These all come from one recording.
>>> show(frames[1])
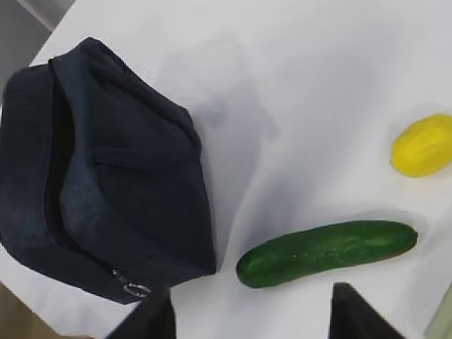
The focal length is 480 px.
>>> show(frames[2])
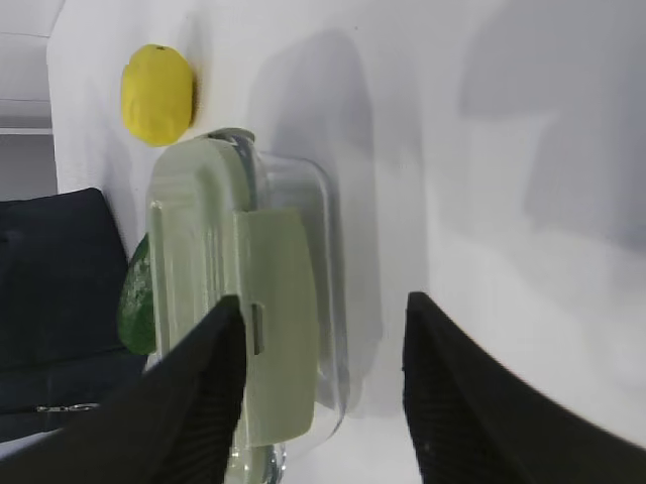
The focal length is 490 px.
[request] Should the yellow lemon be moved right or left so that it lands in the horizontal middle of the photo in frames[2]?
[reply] right
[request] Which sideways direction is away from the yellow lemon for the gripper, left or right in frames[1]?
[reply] left
